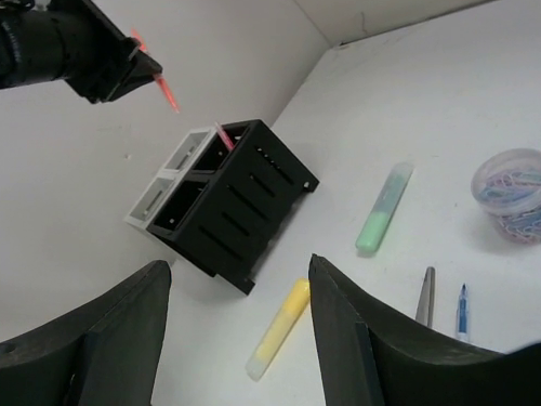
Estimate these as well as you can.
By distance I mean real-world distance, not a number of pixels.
The vector from pixel <31, 232> to pixel <526, 132> has a length of 68.3 cm.
From where the picture was taken, pixel <31, 232> is about 66.3 cm away.
Pixel <367, 244> is at a depth of 44.6 cm.
Depth comparison of pixel <526, 132> and pixel <73, 201>: the farther is pixel <73, 201>.
The distance between the camera and pixel <503, 108> comes out to 45.9 cm.
Between pixel <339, 330> and pixel <500, 279>, the one more in the foreground is pixel <339, 330>.
